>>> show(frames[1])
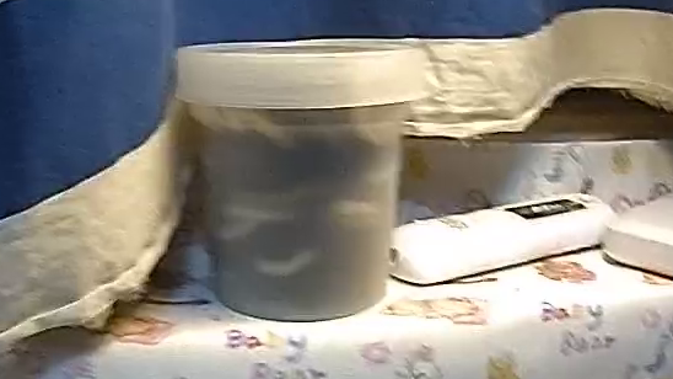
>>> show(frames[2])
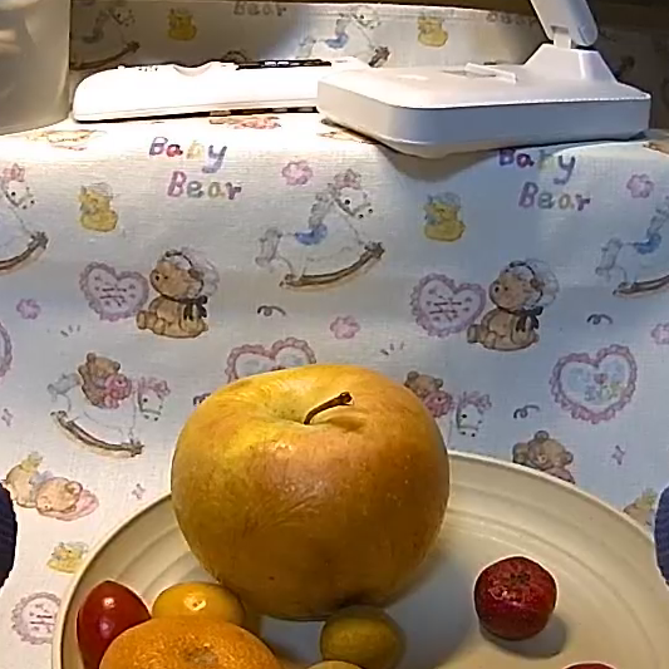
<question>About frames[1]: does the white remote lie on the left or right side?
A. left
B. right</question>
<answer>B</answer>
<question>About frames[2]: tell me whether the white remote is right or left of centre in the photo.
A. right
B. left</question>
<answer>B</answer>
